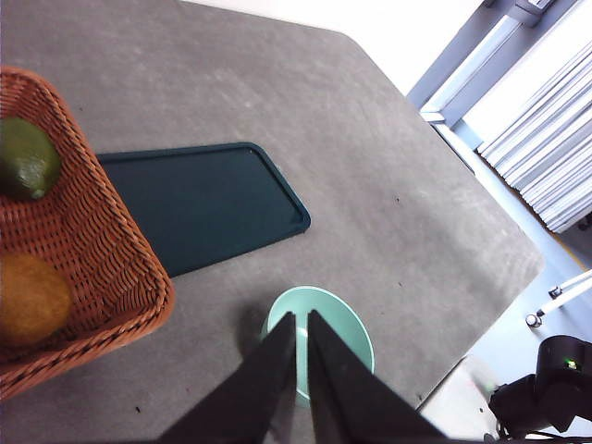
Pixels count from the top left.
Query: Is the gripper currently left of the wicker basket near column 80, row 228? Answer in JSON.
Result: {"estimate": false}
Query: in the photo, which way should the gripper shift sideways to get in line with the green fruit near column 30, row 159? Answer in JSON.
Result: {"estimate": "left"}
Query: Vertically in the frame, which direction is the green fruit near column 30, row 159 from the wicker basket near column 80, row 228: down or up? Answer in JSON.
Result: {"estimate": "up"}
